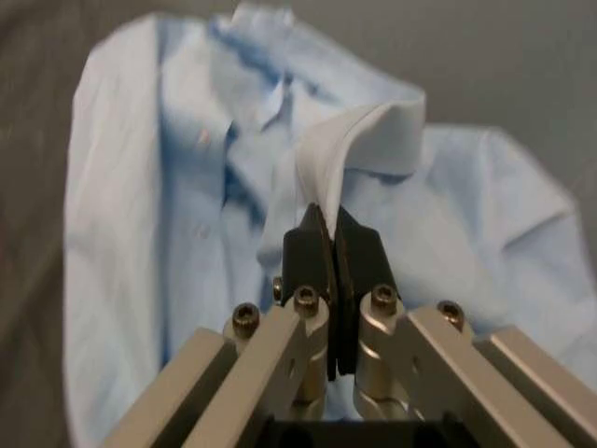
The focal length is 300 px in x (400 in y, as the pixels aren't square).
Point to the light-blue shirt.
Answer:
(187, 187)

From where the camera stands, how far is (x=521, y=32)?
37.1cm

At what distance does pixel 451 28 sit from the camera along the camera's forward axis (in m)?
0.386

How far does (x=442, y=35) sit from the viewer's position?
38.8 centimetres

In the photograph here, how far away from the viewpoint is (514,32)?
373 mm

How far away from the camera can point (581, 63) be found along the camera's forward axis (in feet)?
1.199

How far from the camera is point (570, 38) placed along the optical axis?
0.361 meters

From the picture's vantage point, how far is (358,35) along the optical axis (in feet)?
1.347

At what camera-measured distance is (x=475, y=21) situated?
380mm
